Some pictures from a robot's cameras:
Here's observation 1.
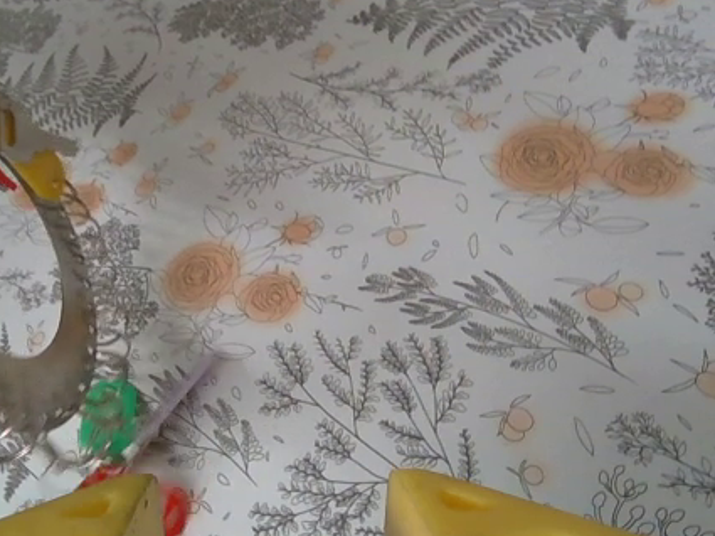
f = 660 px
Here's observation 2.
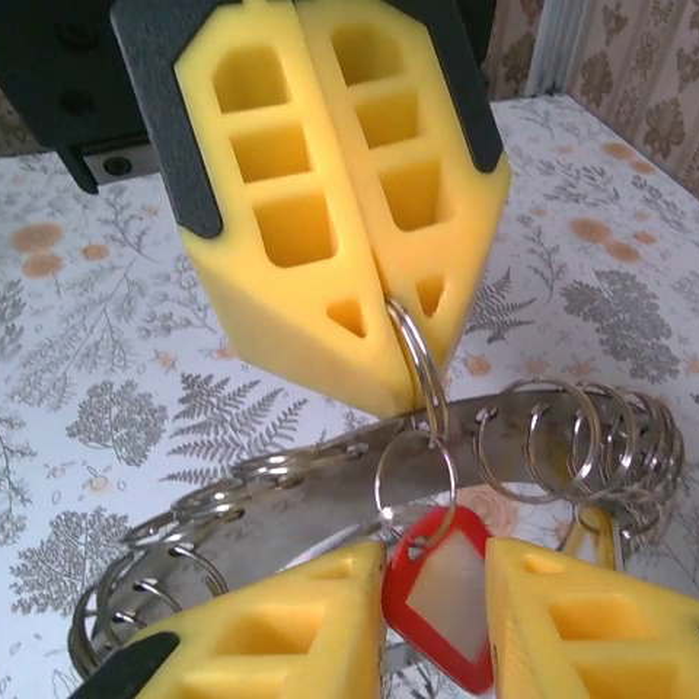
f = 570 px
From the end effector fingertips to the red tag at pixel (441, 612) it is 0.8 cm.
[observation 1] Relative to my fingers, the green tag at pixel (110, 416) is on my left.
